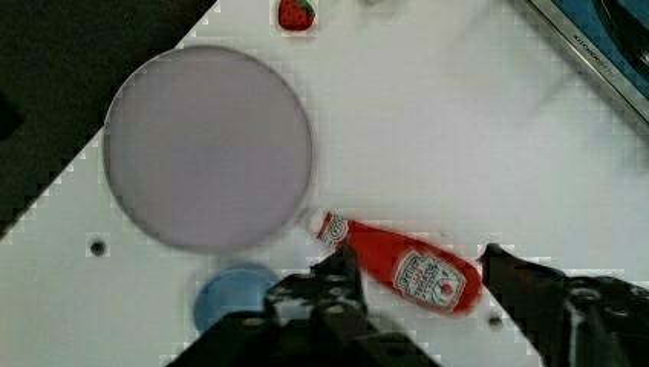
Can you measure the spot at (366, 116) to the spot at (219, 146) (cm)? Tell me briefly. About 18.6 cm, straight-line.
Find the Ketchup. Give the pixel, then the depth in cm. (401, 262), 53.9 cm
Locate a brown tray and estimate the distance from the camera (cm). I can't tell, because I don't see any brown tray.
